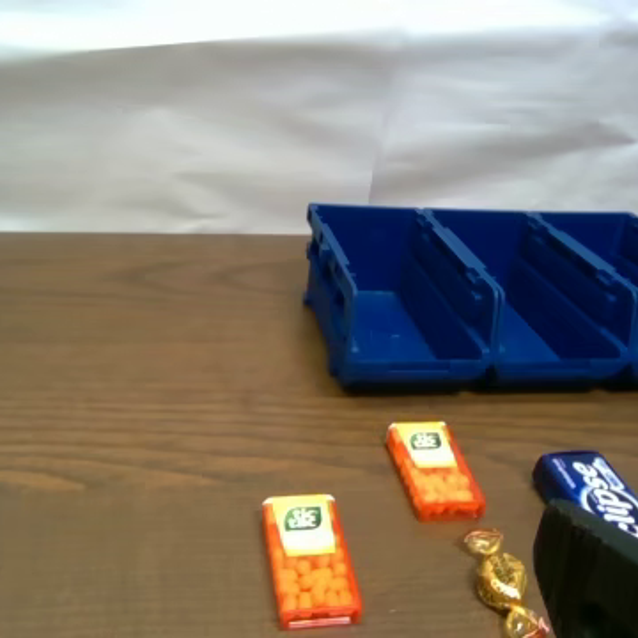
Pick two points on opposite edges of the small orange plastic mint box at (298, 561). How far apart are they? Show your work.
Real size ≈ 3.7 cm
Endpoints: (272, 566), (347, 554)
Apparent size = sqrt((347 - 272)^2 + (566 - 554)^2) = 76 px
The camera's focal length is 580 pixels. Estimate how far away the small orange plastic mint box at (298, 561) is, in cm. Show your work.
Distance = focal length * real size / apparent size = 580 * 3.7 / 76 = 28.2 cm
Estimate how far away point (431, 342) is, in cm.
44.9
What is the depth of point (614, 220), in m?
0.51
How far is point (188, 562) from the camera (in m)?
0.28
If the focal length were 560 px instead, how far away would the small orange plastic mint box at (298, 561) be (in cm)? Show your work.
Distance = focal length * real size / apparent size = 560 * 3.7 / 76 = 27.3 cm
